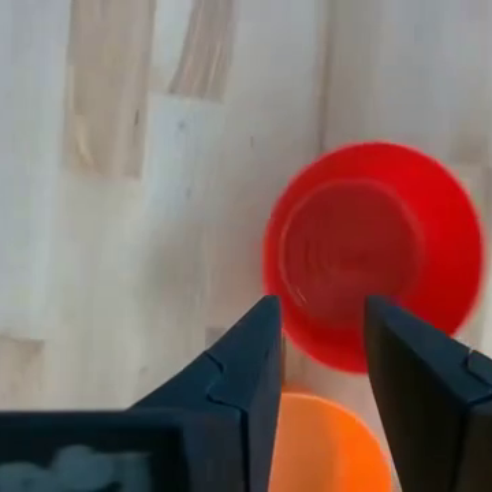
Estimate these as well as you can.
(1) If the hand keeps moving straight where it points, how far until the fingertips are level with the red bowl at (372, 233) (inches)?
Solution: 6.1 inches
(2) Give the lateral move that would center the gripper on the red bowl. Measure in inches.
Solution: 1.5 inches right
